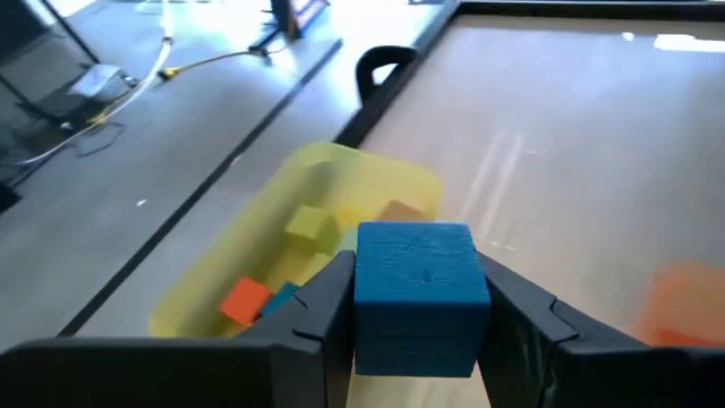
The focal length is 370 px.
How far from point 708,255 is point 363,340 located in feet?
0.923

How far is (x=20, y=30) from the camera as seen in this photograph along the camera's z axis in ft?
8.955

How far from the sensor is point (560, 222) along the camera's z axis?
0.284m

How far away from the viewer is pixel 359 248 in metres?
0.092

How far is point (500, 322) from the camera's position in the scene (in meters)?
0.077

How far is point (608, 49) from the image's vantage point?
0.404 metres

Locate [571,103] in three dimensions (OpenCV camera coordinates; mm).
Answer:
(205, -104, 363)

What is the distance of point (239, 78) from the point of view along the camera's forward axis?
2.395m

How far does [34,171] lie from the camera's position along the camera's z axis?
221.4 cm

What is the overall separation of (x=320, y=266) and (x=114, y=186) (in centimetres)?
212.6

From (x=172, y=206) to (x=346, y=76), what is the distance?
46.18 inches

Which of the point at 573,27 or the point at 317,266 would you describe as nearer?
the point at 317,266

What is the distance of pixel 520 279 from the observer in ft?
0.277

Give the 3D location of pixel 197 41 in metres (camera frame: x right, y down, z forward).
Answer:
(-1.358, -1.343, 2.936)

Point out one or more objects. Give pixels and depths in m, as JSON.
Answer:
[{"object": "blue cube", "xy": [421, 297], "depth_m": 0.079}]

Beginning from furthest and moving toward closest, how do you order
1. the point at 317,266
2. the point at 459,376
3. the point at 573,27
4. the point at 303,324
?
the point at 573,27 → the point at 317,266 → the point at 459,376 → the point at 303,324

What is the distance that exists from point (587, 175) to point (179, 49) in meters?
3.349

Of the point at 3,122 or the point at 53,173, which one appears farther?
the point at 3,122
